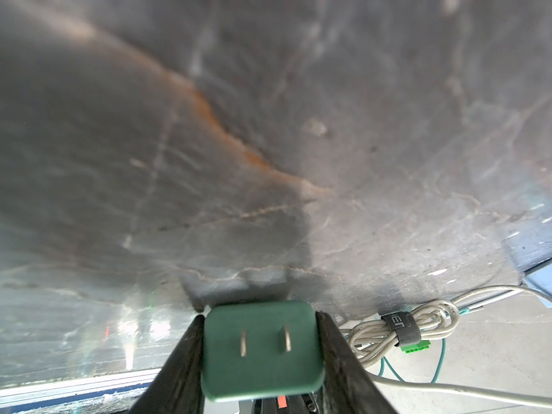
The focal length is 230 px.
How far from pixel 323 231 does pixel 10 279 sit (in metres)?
0.068

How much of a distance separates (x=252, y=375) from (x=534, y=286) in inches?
11.33

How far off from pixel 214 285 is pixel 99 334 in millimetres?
51

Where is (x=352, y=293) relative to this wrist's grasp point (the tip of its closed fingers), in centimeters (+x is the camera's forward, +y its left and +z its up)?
(3.2, -4.6, 0.4)

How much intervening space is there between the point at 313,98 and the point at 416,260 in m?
0.101

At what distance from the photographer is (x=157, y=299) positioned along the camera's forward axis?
7.0 centimetres

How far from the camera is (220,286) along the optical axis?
2.92 inches

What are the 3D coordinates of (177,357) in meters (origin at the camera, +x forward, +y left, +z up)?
(0.073, 0.031, -0.044)

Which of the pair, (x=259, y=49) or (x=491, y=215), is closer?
(x=259, y=49)

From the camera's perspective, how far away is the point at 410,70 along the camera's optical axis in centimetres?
3.1

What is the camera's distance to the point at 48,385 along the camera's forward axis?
5.36 inches

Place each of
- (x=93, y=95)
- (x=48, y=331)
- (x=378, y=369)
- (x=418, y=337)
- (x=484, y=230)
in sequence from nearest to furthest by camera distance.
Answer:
(x=93, y=95), (x=48, y=331), (x=484, y=230), (x=418, y=337), (x=378, y=369)

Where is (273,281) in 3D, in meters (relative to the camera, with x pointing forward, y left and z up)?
(0.082, 0.001, -0.024)

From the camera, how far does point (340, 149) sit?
39mm

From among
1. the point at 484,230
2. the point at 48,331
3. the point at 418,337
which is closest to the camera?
the point at 48,331

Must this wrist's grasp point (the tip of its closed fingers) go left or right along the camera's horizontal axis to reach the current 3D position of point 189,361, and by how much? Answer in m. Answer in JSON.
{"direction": "left", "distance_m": 0.023}

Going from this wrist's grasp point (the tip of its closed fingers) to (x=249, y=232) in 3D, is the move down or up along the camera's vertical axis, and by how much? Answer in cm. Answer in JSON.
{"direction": "up", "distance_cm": 4.1}

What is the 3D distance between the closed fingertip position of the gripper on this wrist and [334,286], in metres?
0.036

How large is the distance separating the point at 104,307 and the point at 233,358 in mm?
42

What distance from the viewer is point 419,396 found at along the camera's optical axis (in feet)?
2.093

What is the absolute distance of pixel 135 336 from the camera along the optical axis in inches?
3.78

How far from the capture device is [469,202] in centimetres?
7.0

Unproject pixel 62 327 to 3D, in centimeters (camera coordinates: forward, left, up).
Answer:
(7.0, 6.7, -3.5)

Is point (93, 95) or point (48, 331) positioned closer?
point (93, 95)

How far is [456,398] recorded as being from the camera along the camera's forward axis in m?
0.599

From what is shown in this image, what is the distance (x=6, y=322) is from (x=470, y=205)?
0.436 feet
